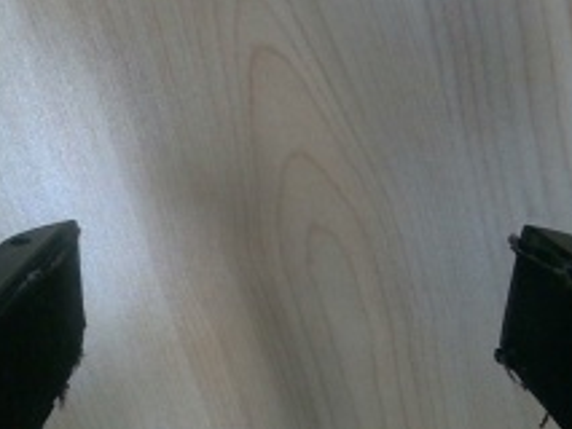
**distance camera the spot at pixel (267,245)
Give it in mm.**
165

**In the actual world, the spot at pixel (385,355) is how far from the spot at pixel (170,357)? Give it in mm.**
63

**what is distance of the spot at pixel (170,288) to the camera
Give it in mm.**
163

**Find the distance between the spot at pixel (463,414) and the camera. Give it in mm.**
180

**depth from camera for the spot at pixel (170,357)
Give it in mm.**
166

